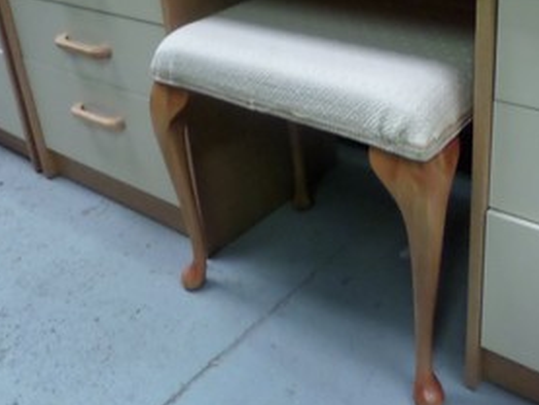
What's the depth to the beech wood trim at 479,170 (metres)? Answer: Roughly 1.20 metres.
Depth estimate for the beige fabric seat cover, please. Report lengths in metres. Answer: Its depth is about 1.23 metres.
